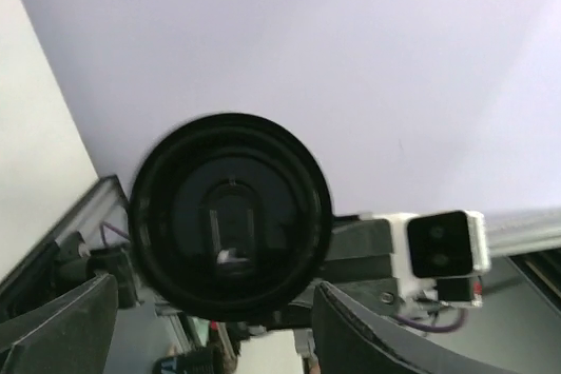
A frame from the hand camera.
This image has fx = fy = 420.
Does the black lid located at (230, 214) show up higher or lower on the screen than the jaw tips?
higher

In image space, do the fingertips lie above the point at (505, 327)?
yes

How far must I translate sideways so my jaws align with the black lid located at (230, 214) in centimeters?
right by 0.6 centimetres

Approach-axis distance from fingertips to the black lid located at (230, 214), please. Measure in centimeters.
around 4.4 centimetres

